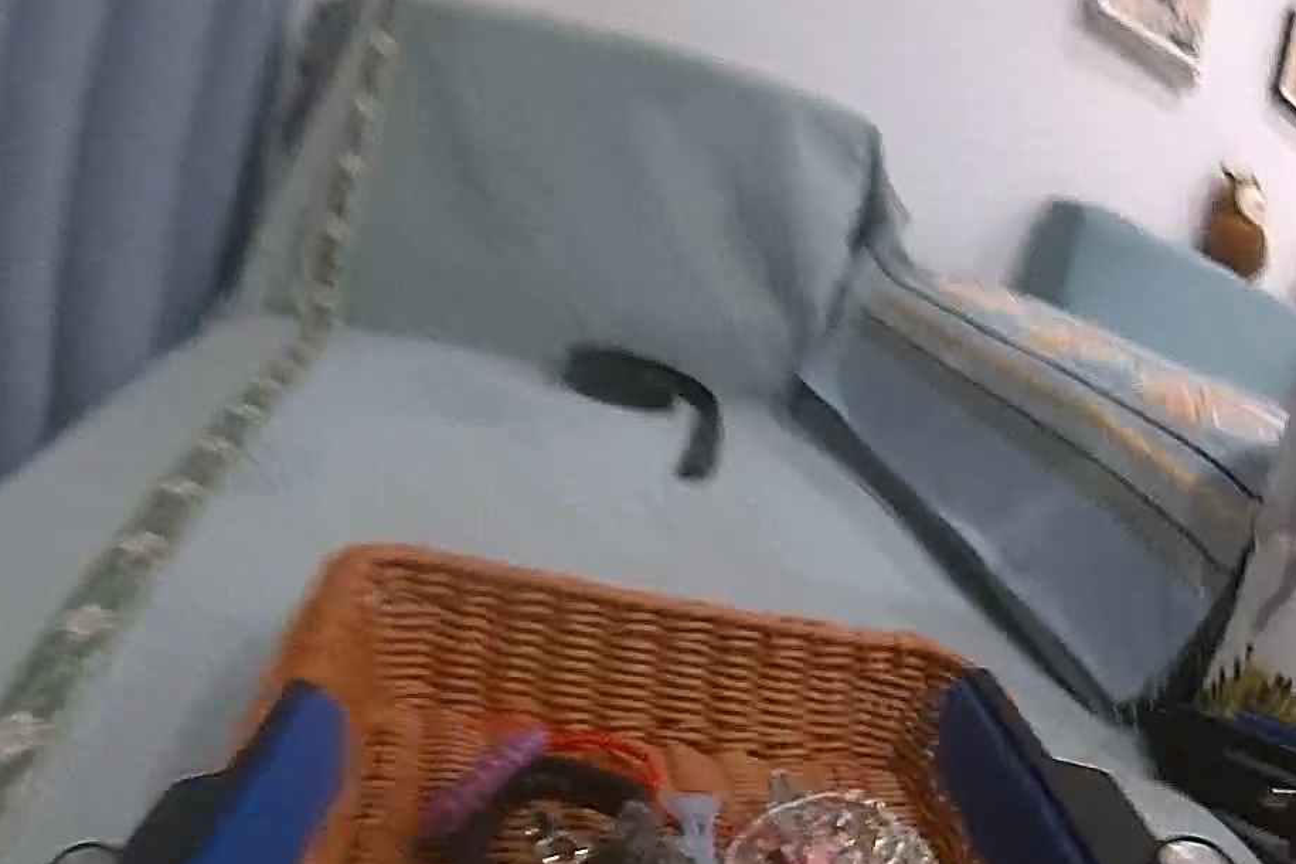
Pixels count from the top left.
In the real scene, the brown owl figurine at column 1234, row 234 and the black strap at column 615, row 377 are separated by 131.7 cm, point to point.
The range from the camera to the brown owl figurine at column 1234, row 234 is 140.5 cm.
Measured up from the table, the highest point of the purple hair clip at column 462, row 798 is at 5.8 cm.
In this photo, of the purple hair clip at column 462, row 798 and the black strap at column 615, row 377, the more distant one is the black strap.
